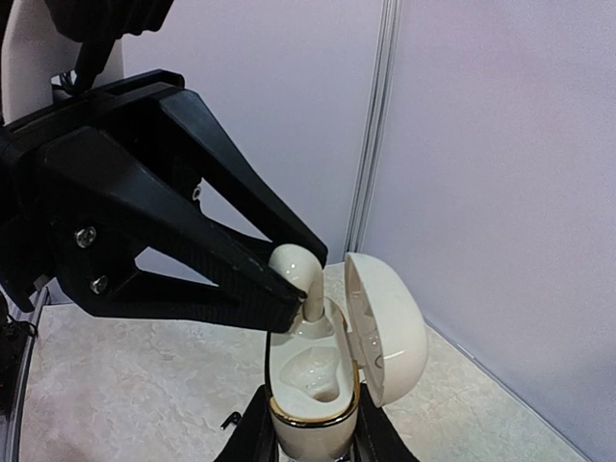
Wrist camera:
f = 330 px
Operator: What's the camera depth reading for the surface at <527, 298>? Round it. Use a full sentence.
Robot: The z-distance from the camera to the surface at <527, 298> is 44 cm.
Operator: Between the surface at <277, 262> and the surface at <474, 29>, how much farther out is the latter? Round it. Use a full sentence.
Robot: The extra depth of the surface at <474, 29> over the surface at <277, 262> is 36 cm.
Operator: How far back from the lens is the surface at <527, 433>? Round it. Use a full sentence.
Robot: The camera is separated from the surface at <527, 433> by 35 cm.
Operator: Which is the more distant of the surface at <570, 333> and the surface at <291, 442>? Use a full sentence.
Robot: Between the surface at <570, 333> and the surface at <291, 442>, the greater distance from the camera belongs to the surface at <570, 333>.
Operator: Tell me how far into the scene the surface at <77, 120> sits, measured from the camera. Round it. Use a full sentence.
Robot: Along the camera's viewing axis, the surface at <77, 120> is 8 cm out.
